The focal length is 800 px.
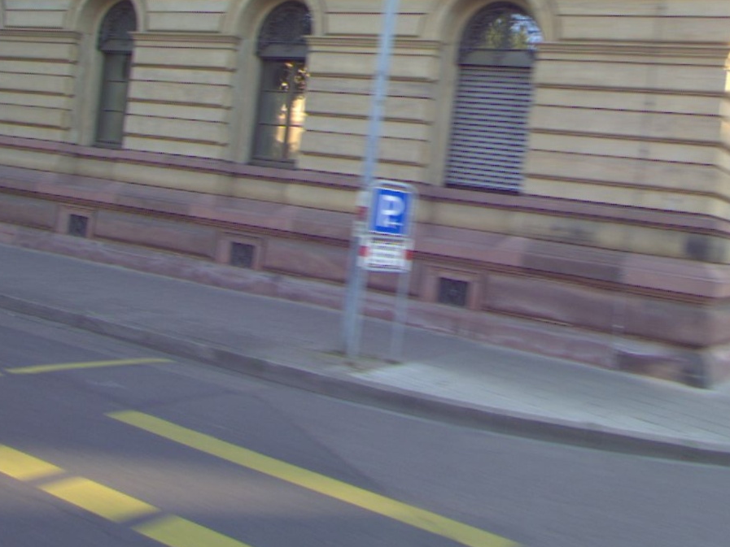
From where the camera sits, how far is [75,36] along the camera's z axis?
1391cm

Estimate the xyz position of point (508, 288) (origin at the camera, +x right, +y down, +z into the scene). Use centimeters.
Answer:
(175, 17, 960)

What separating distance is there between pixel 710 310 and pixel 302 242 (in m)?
5.53

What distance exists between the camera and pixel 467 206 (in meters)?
10.5

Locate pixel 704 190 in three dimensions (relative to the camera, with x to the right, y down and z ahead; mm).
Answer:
(3780, -881, 8525)

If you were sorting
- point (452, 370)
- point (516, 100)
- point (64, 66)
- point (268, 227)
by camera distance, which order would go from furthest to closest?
point (64, 66)
point (268, 227)
point (516, 100)
point (452, 370)

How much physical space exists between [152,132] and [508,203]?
19.7 feet

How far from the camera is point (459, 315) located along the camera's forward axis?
9.99 meters

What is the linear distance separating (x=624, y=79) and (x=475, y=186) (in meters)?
2.42

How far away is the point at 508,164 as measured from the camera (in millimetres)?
10281

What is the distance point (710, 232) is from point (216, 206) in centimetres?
704

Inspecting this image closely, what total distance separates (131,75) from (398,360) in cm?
847

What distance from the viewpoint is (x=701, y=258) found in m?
8.53

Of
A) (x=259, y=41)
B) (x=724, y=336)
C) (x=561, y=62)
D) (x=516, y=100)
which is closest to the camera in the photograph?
(x=724, y=336)

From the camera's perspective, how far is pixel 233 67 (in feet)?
40.1

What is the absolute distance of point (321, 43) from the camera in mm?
11292

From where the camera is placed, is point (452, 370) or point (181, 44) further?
point (181, 44)

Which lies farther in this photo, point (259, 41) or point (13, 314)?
point (259, 41)

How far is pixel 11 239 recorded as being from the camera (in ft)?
47.2

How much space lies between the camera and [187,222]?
1252 cm

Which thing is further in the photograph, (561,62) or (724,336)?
(561,62)

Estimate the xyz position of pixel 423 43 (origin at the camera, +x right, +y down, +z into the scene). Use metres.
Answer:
(0.78, -2.91, 10.39)

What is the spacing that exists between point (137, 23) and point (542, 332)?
876cm
